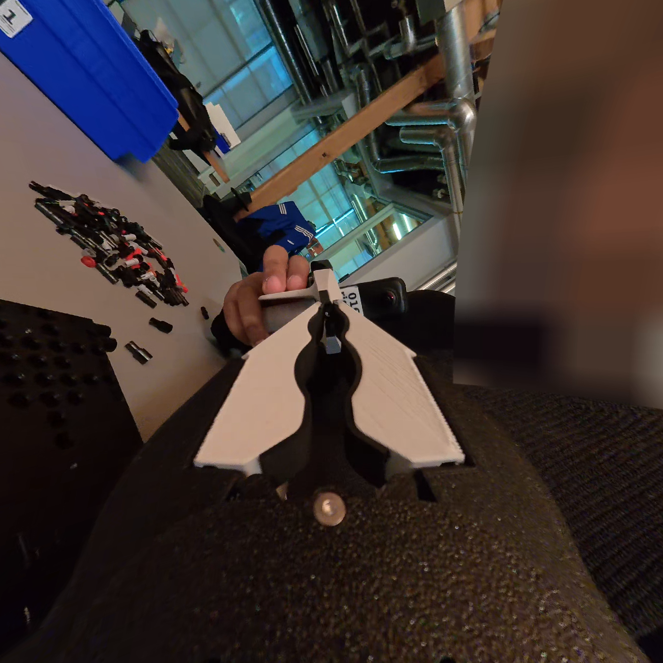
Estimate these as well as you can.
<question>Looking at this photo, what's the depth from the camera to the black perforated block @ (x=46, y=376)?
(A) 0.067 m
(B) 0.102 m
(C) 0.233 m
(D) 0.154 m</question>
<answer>(B) 0.102 m</answer>
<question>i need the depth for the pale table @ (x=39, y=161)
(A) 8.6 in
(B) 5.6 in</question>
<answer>(A) 8.6 in</answer>
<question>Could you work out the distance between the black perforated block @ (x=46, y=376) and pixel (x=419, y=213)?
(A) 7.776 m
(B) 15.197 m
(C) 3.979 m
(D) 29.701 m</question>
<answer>(C) 3.979 m</answer>
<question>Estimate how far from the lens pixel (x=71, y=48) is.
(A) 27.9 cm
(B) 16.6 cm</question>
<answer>(A) 27.9 cm</answer>
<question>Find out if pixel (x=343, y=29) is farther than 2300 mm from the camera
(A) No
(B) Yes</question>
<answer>(B) Yes</answer>
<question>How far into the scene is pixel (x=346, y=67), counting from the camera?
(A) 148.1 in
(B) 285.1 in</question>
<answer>(A) 148.1 in</answer>
